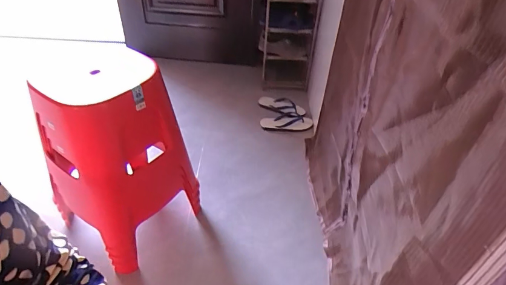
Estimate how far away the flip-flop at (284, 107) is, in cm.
178.1
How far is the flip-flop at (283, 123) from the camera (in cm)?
170.7
